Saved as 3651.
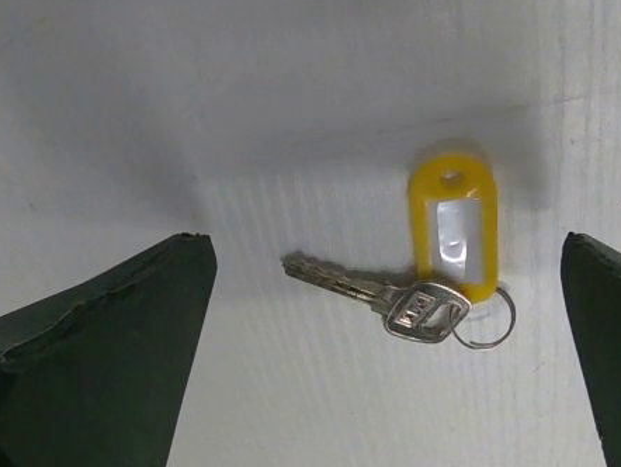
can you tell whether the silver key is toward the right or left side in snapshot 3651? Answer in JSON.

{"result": "right"}

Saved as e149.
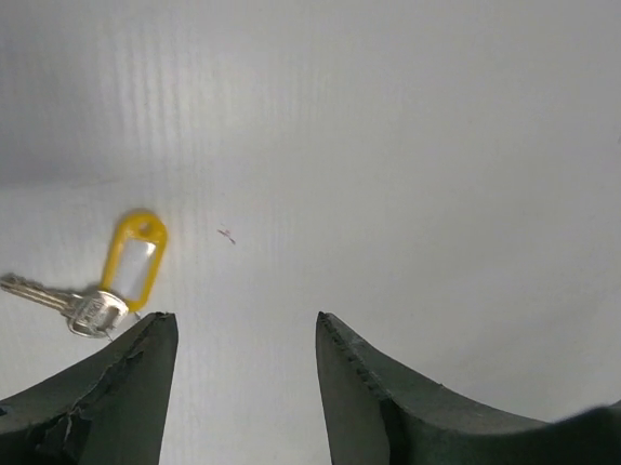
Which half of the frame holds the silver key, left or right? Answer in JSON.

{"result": "left"}

